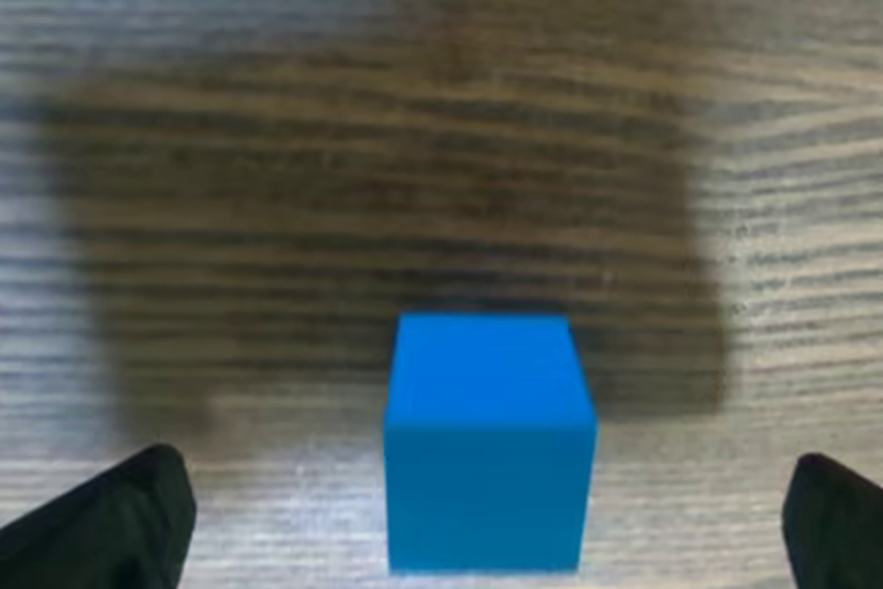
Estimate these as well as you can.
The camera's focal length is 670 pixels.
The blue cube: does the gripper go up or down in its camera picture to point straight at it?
up
